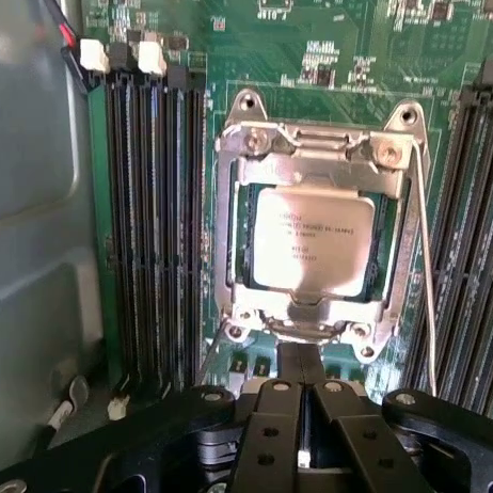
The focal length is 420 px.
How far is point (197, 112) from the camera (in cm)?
15.3
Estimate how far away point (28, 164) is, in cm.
13.9
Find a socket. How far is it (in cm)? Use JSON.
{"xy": [232, 254], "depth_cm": 16.9}
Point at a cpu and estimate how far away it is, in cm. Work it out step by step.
Pixel: (308, 241)
Edges: (253, 234), (370, 248)
Apparent span = √((370 − 253)² + (248 − 234)²) = 118 px
Real span ≈ 4.4 cm
Distance = focal length × real span ÷ apparent span = 420 × 4.4 ÷ 118 = 15.7 cm
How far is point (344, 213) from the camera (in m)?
0.152
